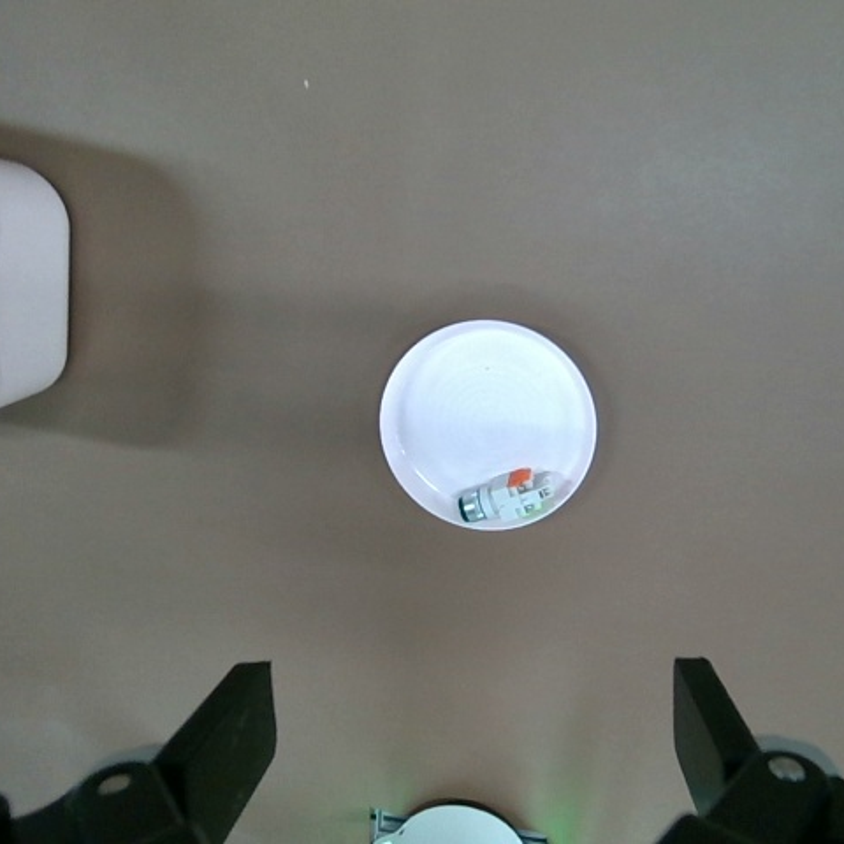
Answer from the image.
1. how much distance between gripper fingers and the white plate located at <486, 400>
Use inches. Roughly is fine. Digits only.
17
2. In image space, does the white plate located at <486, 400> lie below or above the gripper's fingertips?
above
